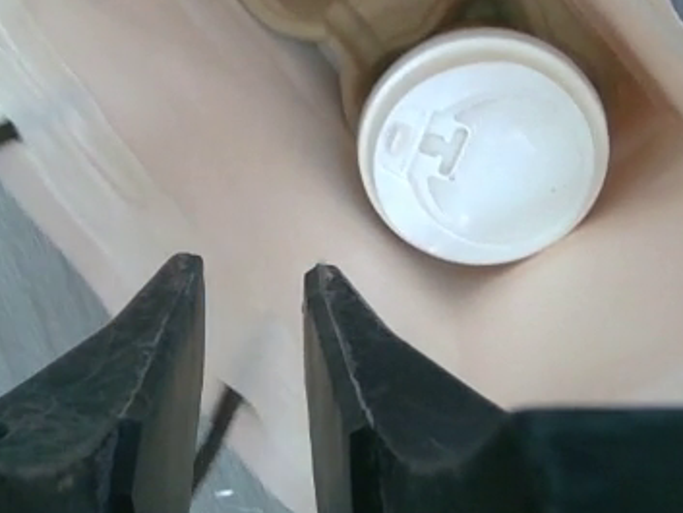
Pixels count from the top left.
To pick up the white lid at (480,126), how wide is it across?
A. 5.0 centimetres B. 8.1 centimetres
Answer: B
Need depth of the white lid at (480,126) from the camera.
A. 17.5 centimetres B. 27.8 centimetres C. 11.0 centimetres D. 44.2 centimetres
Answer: B
